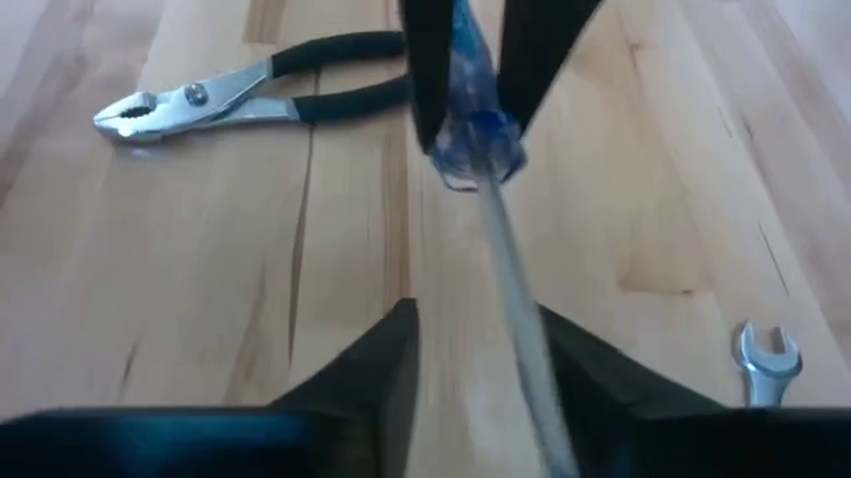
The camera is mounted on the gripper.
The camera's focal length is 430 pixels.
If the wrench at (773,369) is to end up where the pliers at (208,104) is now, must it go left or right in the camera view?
left
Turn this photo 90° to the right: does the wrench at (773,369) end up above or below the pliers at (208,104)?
below
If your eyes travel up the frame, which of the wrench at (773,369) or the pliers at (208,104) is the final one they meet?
the pliers
